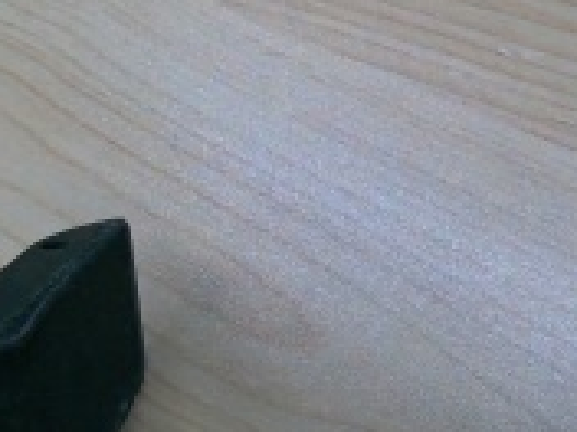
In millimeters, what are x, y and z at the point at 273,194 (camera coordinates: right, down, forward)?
(-2, -3, 114)

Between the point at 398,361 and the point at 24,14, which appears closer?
the point at 398,361

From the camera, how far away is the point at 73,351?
3.02 inches

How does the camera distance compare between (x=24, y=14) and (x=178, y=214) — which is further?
(x=24, y=14)

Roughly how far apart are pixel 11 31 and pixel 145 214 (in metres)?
0.048

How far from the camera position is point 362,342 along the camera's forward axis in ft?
0.333

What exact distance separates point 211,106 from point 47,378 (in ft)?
0.206

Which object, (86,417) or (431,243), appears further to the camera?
(431,243)

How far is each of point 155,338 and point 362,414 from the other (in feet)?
0.104

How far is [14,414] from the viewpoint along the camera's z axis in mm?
67

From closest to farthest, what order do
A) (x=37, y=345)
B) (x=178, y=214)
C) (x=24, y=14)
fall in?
(x=37, y=345) → (x=178, y=214) → (x=24, y=14)

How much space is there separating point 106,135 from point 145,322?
0.113 ft

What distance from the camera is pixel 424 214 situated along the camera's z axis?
11.0 centimetres

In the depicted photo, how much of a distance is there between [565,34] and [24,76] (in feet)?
0.314

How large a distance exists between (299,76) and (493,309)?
52mm

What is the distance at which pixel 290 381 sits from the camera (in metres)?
0.100

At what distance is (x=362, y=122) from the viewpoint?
0.119m

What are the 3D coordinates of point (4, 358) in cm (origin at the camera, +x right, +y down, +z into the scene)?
(-2.5, 1.3, 6.6)

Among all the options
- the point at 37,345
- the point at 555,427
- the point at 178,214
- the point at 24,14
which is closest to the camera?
the point at 37,345

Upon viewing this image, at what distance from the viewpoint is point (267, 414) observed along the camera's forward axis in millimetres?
98

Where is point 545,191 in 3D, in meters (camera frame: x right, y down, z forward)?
(0.041, -0.004, 0.110)

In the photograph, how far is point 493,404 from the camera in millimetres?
95

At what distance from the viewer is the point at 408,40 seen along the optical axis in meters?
0.126
